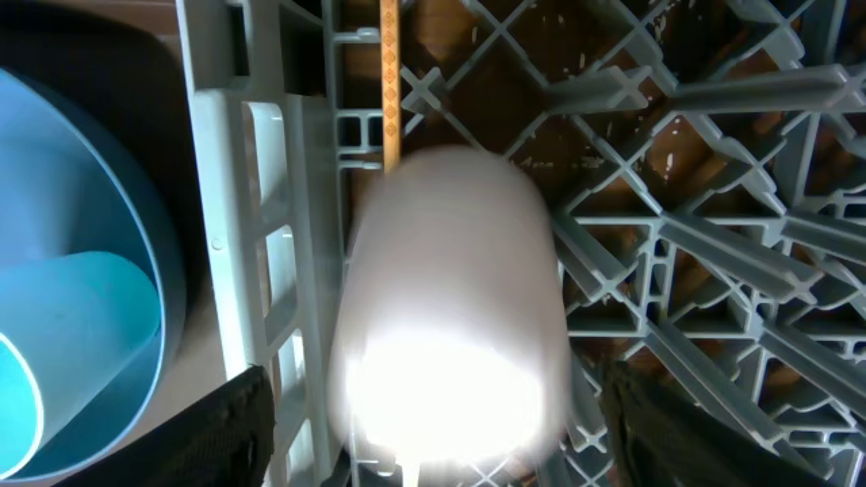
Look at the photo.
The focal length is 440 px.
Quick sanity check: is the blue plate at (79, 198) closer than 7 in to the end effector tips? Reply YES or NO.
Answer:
NO.
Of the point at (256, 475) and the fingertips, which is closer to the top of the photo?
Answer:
The fingertips.
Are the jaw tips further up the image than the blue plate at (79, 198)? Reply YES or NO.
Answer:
NO.
